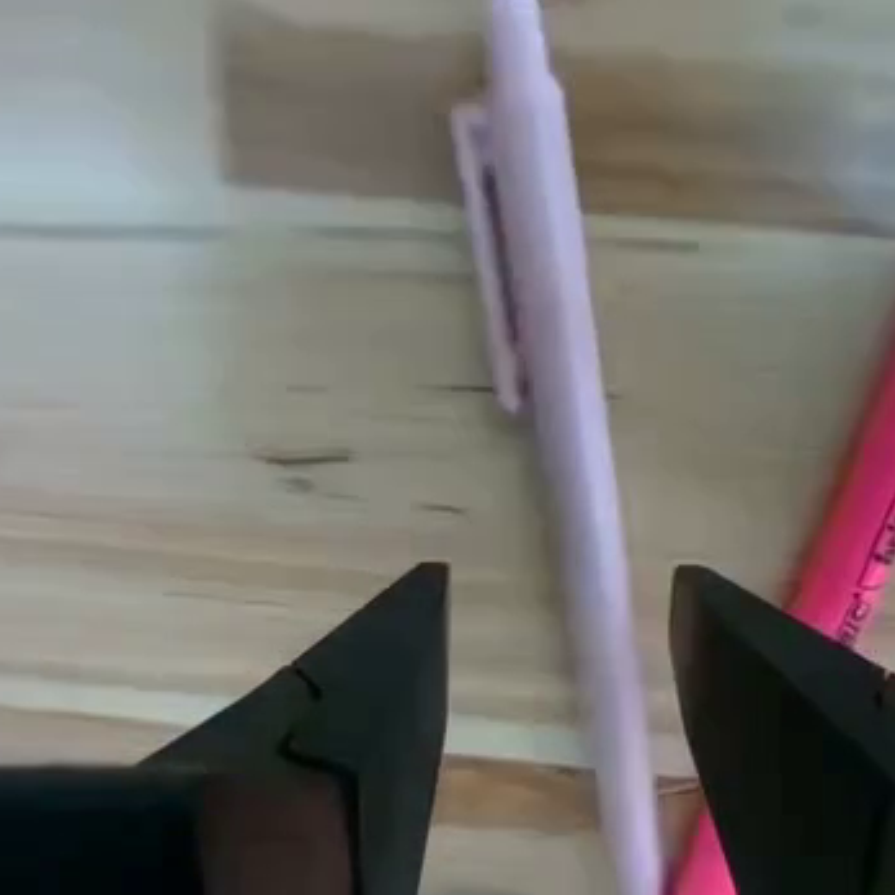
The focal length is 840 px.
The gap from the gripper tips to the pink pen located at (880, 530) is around 4 centimeters.
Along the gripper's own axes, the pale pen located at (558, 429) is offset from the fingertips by 0 centimeters left, 2 centimeters up and 1 centimeter forward.
